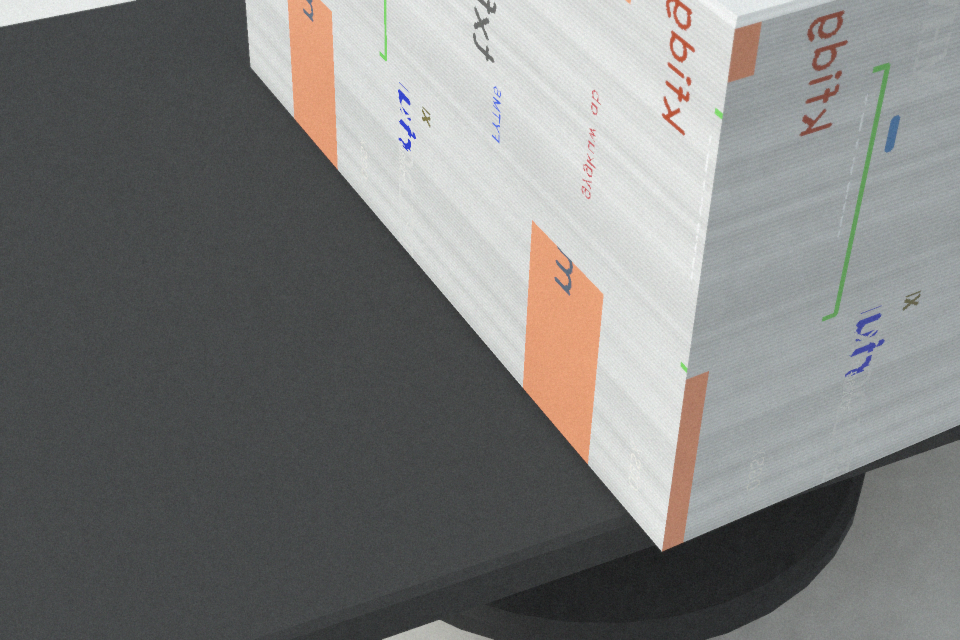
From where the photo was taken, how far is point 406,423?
0.755 feet

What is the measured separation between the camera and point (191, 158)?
0.278m

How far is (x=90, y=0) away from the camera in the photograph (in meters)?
0.458

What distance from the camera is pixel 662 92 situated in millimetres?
179

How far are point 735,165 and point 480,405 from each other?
0.229ft

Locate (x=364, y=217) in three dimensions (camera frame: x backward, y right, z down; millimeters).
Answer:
(-266, -18, -16)

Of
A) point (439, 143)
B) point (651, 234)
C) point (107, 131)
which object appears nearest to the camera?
point (651, 234)

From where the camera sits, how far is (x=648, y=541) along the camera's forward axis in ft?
0.729

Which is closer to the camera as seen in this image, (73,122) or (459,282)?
(459,282)

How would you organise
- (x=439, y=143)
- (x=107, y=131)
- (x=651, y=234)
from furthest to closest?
(x=107, y=131) > (x=439, y=143) > (x=651, y=234)

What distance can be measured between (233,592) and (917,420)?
0.094 metres

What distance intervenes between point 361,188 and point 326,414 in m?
0.050

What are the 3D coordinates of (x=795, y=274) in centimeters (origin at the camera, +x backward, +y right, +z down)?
(-19.2, 3.6, -0.5)

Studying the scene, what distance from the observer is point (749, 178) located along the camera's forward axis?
0.178 metres

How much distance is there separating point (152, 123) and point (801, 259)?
136mm

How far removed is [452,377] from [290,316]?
2.7cm

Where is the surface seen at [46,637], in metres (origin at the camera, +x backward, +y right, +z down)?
(-0.200, -0.052, 0.038)

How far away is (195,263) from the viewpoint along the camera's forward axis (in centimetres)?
25.6

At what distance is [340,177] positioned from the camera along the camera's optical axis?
0.901 ft

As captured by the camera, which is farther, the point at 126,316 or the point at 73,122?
the point at 73,122

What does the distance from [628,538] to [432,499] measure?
0.026m

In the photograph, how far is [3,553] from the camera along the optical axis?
0.690ft
